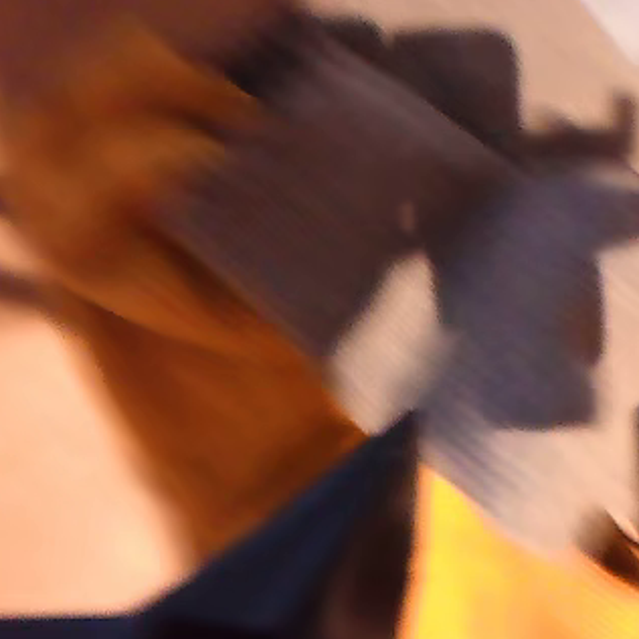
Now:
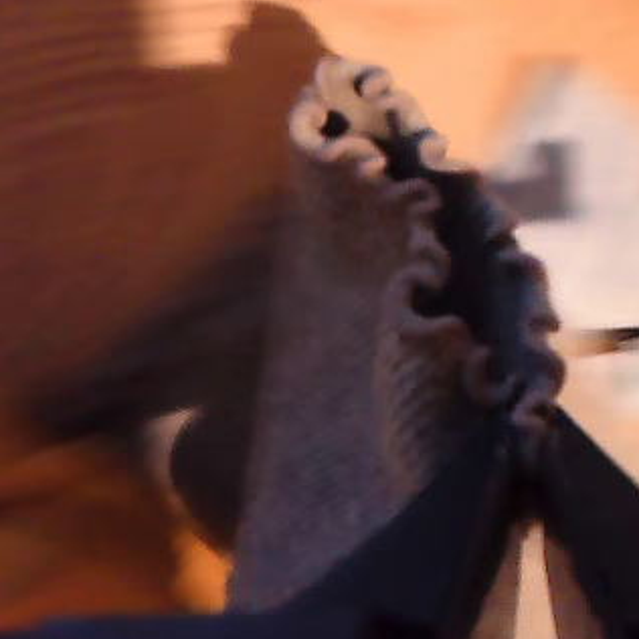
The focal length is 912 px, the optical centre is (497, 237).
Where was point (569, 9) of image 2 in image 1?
out of view
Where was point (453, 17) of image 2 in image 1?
out of view
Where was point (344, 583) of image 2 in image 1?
on the gripper
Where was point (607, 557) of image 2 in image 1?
on the gripper
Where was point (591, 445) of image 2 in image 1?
on the gripper
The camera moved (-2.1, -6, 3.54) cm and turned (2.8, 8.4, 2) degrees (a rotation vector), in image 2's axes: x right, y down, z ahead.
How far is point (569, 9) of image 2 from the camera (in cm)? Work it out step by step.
In image 1: out of view, so can't triangulate
Depth ≈ 23.9 cm
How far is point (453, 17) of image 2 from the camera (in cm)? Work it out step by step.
In image 1: out of view, so can't triangulate
Depth ≈ 22.8 cm
